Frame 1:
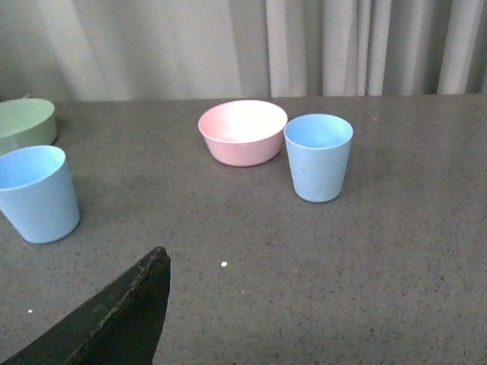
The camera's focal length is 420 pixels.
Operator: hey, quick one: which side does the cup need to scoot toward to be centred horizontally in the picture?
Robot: right
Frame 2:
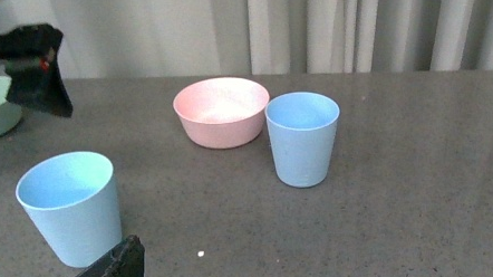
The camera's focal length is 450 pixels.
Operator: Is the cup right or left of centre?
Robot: left
